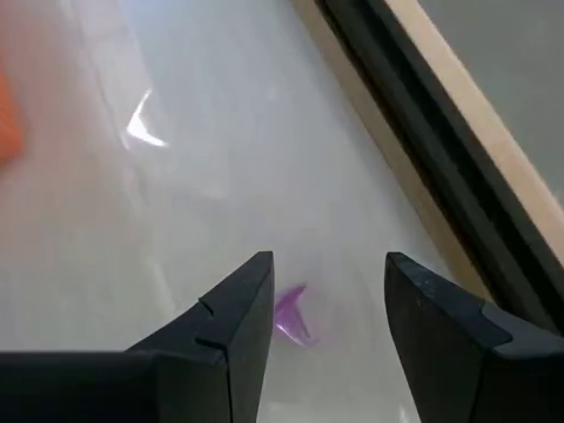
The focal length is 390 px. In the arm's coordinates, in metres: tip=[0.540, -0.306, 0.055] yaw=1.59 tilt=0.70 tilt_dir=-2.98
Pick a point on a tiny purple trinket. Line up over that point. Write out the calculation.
Tiny purple trinket: pixel (290, 311)
Spot straight below the gripper: (340, 291)
Gap right in the picture ≈ -0.019 m
Gap up in the picture ≈ -0.008 m
Picture right, in the arm's axes = (cos(yaw), sin(yaw)) = (cos(1.59), sin(1.59)) = (-0.019, 1.000)
Picture up, in the arm's axes = (-sin(yaw), cos(yaw)) = (-1.000, -0.019)
Move = gap right * picture right + gap up * picture up = -0.019 * (-0.019, 1.000) + (-0.008) * (-1.000, -0.019) = (0.008, -0.019) m
New position = tip + move = (0.540, -0.306) + (0.008, -0.019) = (0.548, -0.325) m
Distance to move = sqrt(0.008^2 + (-0.019)^2) = 0.021 m
Lined up before moving (within 0.02 m)? 0.021 >= 0.02, so no
